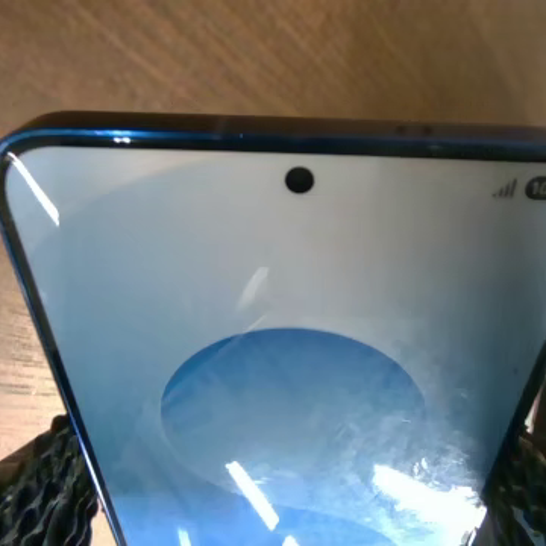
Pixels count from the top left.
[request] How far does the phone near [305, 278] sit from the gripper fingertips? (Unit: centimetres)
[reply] 4.3 centimetres, roughly.
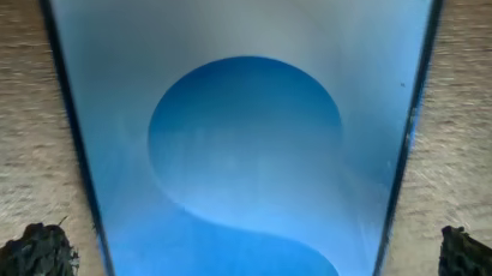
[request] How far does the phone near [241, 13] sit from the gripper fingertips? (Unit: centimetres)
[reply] 5.6 centimetres, roughly.
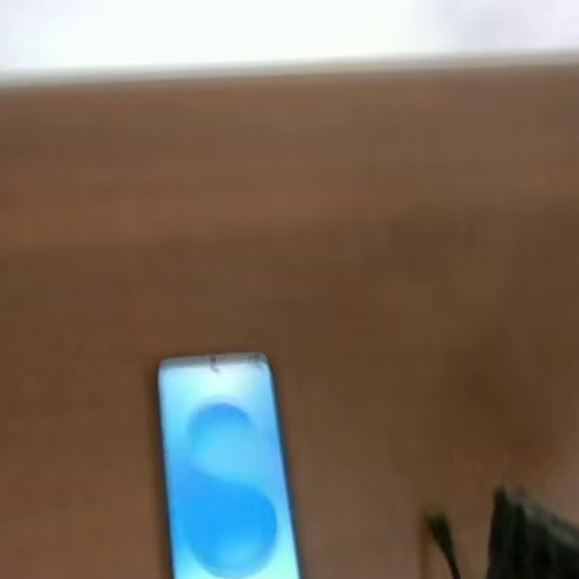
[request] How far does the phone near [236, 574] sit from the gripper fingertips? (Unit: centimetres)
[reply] 26.5 centimetres, roughly.
